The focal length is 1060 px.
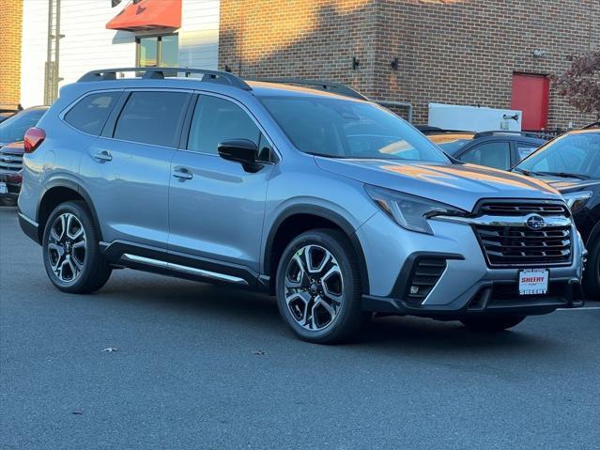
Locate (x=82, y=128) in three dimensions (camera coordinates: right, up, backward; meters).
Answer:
(-1.87, 0.83, -9.09)

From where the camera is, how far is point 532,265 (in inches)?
272

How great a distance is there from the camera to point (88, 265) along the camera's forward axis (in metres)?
8.81

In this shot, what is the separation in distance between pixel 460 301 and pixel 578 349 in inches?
53.4

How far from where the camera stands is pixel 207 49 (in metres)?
24.2

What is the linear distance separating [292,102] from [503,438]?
12.0 feet

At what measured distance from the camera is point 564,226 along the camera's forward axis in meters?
7.14

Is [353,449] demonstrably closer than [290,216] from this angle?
Yes

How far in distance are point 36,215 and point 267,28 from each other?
1358 centimetres

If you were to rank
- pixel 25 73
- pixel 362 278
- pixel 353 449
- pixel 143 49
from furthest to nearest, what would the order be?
1. pixel 25 73
2. pixel 143 49
3. pixel 362 278
4. pixel 353 449

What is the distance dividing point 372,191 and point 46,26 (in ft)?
84.2

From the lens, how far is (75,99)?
9.35 m

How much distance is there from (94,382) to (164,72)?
3645mm

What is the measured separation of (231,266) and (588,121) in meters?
16.8

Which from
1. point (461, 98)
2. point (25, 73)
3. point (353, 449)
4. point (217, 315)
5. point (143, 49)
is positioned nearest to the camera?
point (353, 449)

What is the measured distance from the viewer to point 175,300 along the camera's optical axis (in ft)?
29.8

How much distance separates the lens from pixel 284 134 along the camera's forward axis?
24.6ft

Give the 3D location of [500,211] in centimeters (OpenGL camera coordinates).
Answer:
(128, 8, -675)

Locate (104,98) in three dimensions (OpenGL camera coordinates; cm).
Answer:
(-167, 109, -908)

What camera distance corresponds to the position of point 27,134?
9501 millimetres

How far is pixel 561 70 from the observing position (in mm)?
22093

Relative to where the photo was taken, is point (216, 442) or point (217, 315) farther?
point (217, 315)

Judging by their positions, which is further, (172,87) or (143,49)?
(143,49)
